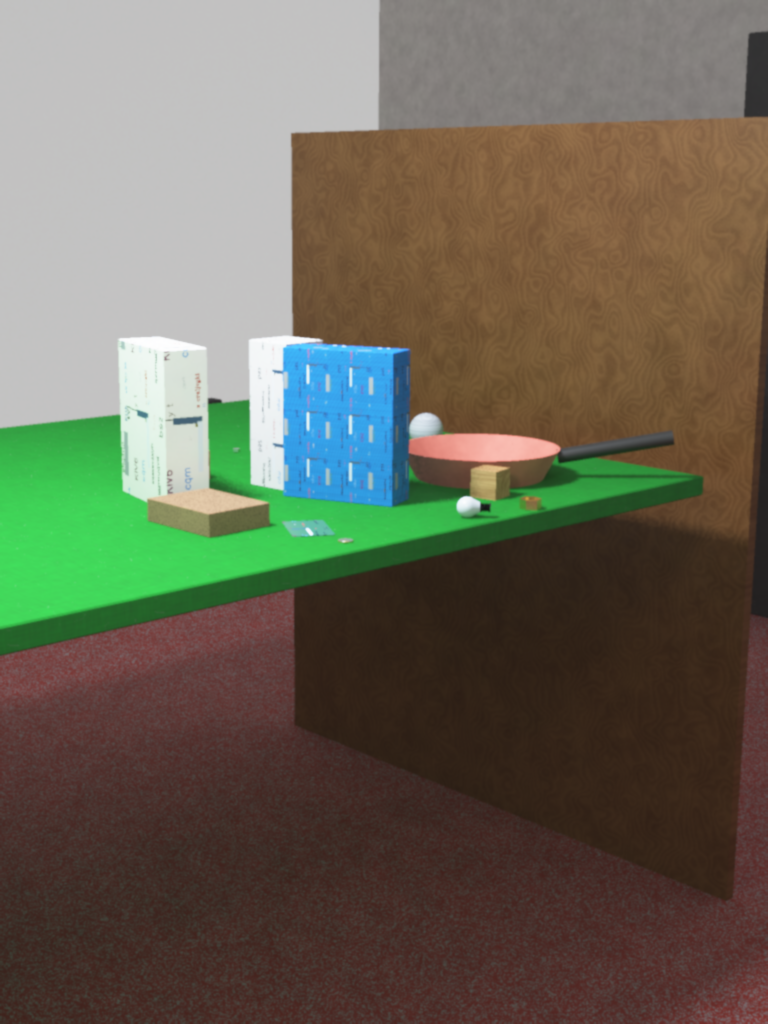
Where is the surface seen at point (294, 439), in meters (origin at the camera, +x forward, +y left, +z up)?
(2.047, 0.124, 0.100)

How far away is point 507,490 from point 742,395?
0.474m

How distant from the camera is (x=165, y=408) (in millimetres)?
1932

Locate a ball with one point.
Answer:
(425, 426)

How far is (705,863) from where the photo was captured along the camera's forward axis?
2490mm

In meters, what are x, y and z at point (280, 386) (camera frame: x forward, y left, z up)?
(2.079, 0.145, 0.176)

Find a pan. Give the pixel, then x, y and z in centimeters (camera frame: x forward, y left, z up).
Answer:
(506,451), at (230.9, -19.1, 9.4)

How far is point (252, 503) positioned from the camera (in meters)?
1.874

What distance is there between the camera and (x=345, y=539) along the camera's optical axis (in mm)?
1809

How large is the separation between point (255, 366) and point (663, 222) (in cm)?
73.0

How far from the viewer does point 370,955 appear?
228.6 cm

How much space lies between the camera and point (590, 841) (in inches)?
105.22

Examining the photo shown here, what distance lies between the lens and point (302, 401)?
203.1 centimetres

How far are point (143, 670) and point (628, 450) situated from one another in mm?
1788

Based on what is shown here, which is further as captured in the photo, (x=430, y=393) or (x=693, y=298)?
(x=430, y=393)

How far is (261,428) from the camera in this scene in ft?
6.948

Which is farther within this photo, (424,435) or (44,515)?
(424,435)

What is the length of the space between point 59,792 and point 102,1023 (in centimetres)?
85.0
